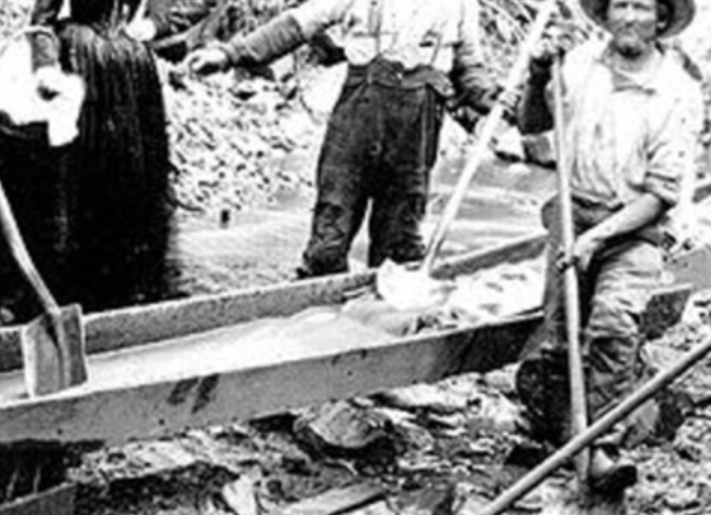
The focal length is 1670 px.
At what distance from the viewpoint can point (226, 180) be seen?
37.5 feet

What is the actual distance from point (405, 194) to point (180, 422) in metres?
2.27

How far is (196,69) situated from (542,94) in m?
1.35

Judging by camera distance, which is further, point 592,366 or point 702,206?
point 702,206

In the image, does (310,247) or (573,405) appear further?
(310,247)

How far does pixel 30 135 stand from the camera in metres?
7.09

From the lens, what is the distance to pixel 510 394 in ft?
25.7

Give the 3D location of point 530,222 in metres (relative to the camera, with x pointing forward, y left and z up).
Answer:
(11.48, -1.19, 0.24)

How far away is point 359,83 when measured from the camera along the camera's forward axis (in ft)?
23.4

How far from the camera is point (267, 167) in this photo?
38.8 ft

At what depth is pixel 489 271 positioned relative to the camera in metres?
7.78

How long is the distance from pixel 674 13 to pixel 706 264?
1.32 m

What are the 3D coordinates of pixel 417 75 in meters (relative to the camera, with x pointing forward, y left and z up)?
(7.12, -0.26, 0.77)

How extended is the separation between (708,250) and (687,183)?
886 millimetres

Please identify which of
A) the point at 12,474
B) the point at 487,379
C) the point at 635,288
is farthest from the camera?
the point at 487,379

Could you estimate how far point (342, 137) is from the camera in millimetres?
7126

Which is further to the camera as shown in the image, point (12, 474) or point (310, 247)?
point (310, 247)

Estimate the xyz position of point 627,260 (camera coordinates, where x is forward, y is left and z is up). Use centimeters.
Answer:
(628, -101, -1)

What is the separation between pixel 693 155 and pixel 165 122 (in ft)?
7.93

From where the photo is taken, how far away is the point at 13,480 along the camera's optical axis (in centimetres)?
513

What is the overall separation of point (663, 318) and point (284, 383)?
191cm

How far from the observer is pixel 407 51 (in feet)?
23.3

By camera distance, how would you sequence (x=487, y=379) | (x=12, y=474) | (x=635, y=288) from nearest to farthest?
1. (x=12, y=474)
2. (x=635, y=288)
3. (x=487, y=379)
